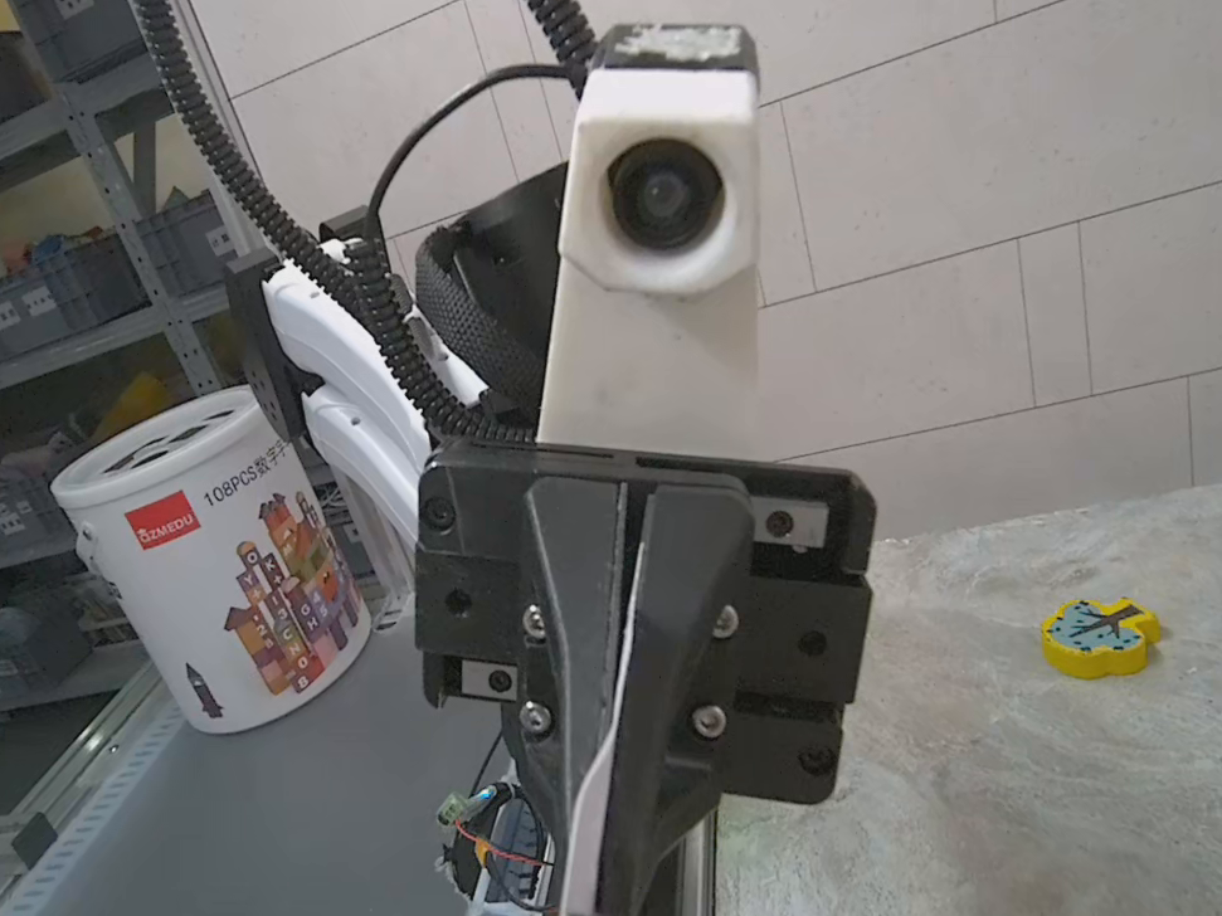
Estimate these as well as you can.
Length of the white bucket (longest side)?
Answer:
about 265 millimetres
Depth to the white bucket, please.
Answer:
about 636 millimetres
